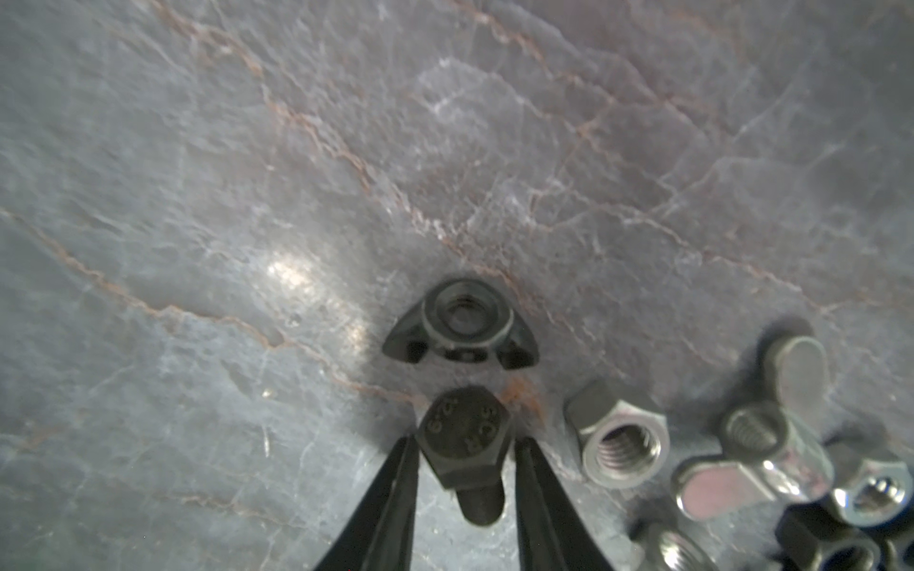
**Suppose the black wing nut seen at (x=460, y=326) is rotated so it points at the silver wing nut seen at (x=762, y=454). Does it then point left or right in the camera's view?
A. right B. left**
A.

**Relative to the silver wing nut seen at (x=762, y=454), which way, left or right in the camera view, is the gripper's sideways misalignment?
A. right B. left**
B.

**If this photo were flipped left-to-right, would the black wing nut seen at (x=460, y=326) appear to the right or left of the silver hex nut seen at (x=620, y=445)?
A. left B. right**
B.

